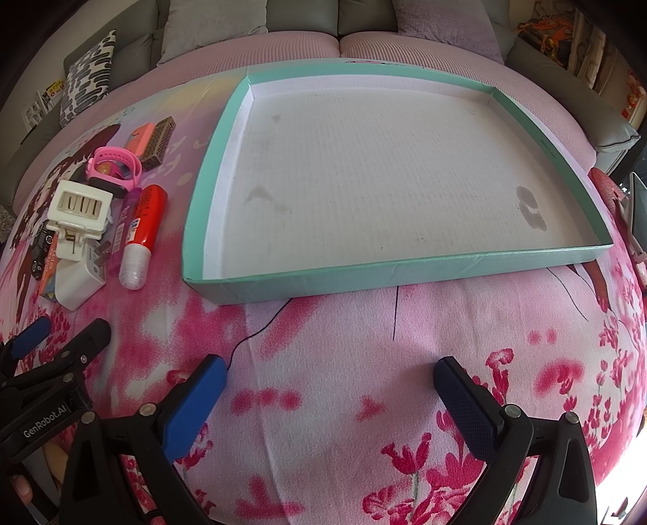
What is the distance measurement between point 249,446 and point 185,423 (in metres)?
0.036

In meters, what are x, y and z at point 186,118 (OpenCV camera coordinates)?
(-0.163, -0.193, 0.203)

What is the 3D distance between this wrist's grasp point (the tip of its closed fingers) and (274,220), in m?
0.080

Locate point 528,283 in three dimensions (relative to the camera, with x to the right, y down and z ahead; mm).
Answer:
(121, -1, 114)

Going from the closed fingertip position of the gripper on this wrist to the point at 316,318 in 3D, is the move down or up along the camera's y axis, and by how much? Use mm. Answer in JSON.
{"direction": "up", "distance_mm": 21}

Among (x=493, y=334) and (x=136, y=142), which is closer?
(x=493, y=334)

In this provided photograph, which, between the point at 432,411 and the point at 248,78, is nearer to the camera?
the point at 432,411

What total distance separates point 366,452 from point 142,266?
0.152 m

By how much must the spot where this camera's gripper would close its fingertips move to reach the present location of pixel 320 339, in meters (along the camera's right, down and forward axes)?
(-0.005, -0.013, -0.020)

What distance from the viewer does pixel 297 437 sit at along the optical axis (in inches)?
3.60

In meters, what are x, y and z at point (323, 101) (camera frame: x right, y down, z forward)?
(-0.005, -0.172, 0.187)

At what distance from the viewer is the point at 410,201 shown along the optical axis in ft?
0.448

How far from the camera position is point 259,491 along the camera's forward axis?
0.261 ft

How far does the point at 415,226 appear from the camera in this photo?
13.0cm

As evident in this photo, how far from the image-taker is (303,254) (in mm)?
126

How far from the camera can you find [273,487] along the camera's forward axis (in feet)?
0.265

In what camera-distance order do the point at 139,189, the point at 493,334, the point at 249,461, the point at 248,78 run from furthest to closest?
the point at 248,78, the point at 139,189, the point at 493,334, the point at 249,461

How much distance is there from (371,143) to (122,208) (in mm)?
200

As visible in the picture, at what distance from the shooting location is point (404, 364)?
0.104m

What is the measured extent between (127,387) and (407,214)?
0.187 m

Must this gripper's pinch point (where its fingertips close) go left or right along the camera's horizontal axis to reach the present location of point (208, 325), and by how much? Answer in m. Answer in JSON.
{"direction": "left", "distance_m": 0.060}

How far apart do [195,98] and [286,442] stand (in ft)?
1.237

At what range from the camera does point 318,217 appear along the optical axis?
0.134 meters

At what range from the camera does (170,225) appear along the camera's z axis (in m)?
0.138

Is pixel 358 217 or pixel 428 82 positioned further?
pixel 428 82

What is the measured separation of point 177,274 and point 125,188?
11.9 centimetres

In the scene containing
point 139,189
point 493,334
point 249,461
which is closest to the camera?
point 249,461
